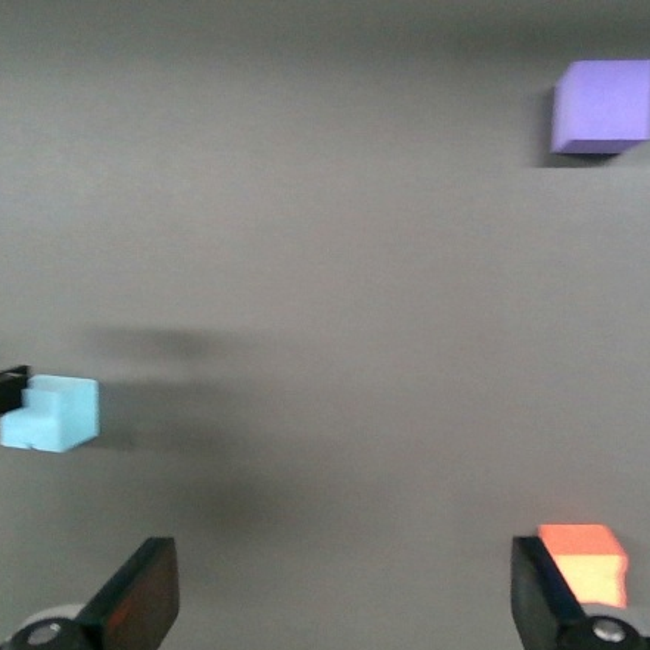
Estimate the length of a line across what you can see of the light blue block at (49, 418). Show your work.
Actual size ≈ 7.4 cm
Endpoints: (49, 376), (49, 450)
Apparent size = 450 - 376 = 74 px
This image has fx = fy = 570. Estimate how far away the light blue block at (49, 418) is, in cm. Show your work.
Depth = focal length · actual size / apparent size = 570 · 7.4 / 74 = 57.0 cm
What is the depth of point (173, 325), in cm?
56.9
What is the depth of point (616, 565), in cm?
50.6
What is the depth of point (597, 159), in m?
0.510
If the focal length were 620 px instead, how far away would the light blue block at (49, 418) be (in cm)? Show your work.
Depth = focal length · actual size / apparent size = 620 · 7.4 / 74 = 62.0 cm
